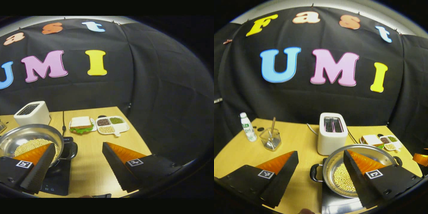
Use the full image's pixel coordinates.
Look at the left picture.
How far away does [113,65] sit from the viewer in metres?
0.722

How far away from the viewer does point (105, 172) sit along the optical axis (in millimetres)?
211

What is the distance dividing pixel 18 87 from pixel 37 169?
876mm

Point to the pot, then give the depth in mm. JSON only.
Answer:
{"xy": [25, 139], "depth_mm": 210}

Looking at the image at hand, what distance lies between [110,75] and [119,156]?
0.762 meters

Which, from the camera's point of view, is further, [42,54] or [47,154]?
[42,54]

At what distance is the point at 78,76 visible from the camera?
0.665 metres

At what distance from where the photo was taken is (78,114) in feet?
1.878

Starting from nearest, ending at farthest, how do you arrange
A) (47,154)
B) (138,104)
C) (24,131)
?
1. (47,154)
2. (24,131)
3. (138,104)

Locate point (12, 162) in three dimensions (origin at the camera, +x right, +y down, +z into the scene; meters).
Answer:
(-0.083, 0.062, 0.028)

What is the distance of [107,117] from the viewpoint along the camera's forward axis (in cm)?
52.1

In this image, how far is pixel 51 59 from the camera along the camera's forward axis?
0.516 m

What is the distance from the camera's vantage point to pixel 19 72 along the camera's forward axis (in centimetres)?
42.9

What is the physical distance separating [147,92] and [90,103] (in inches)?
22.48

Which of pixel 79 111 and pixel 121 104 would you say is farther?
pixel 121 104

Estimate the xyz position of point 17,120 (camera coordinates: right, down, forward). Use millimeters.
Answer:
(-397, 63, 246)

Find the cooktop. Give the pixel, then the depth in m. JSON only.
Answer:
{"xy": [57, 178], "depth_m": 0.134}

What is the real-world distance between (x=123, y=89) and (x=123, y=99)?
126 mm

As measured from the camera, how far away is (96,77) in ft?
2.359
